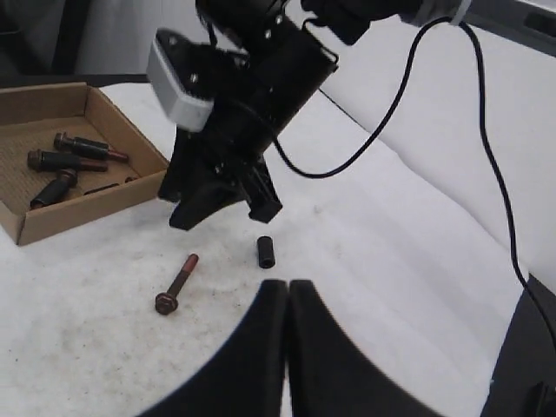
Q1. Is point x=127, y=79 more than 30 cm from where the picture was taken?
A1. Yes

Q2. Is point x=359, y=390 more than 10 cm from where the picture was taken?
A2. No

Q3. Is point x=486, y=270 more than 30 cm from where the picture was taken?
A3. Yes

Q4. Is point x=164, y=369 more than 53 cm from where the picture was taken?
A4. No

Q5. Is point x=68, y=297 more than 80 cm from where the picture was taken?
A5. No

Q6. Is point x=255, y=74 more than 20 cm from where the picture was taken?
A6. Yes

